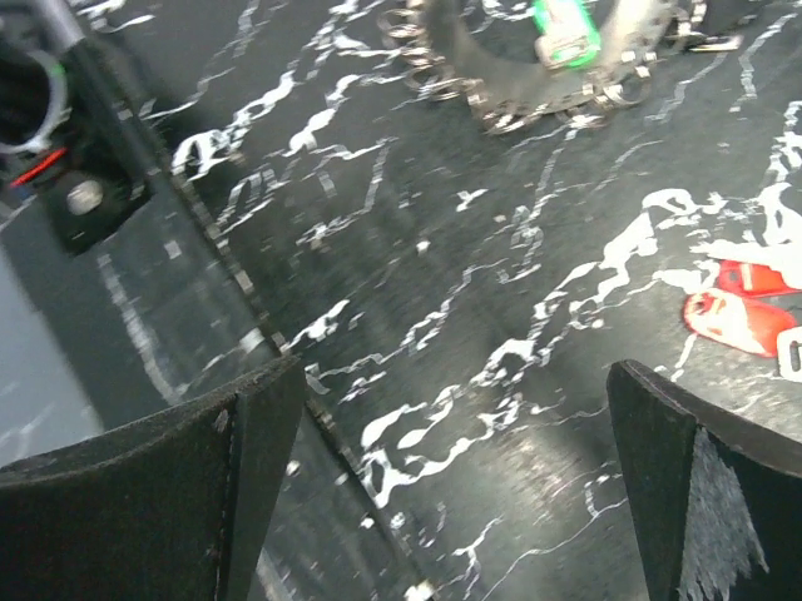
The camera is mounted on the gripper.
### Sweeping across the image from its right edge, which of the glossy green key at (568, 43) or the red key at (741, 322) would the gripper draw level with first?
the red key

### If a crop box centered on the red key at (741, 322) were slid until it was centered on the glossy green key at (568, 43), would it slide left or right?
left

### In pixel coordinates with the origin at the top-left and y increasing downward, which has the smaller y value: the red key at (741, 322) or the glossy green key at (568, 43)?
the glossy green key

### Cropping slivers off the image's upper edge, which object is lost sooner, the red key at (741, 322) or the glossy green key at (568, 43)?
the glossy green key

